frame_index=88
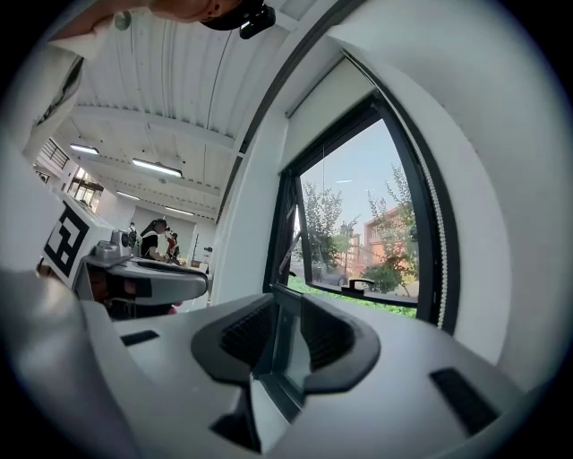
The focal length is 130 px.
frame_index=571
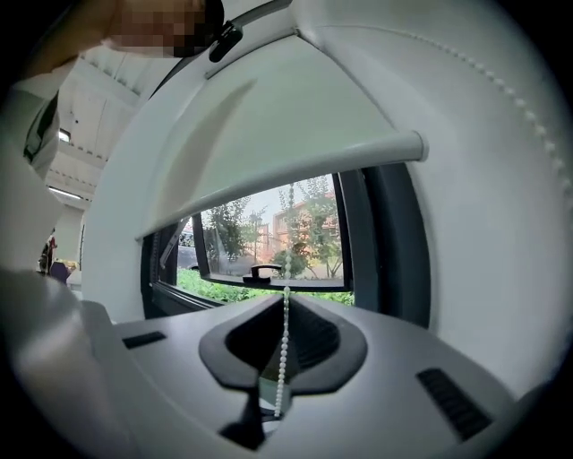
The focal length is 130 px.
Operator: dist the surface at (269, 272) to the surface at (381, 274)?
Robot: 38.5 centimeters.
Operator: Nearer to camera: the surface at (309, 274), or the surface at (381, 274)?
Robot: The surface at (381, 274).
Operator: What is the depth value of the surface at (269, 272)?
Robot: 46.6 centimeters.
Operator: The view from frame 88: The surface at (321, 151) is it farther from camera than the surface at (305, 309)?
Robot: Yes.
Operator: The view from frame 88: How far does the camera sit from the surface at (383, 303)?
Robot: 42.2 centimeters.
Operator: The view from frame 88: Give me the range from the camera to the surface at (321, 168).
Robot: 78.3 centimeters.
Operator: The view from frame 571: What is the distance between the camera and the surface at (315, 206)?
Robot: 40.3 centimeters.
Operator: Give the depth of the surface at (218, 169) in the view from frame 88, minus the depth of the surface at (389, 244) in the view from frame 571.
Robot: 236.6 centimeters.
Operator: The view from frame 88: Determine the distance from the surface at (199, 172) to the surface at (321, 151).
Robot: 301.6 centimeters.
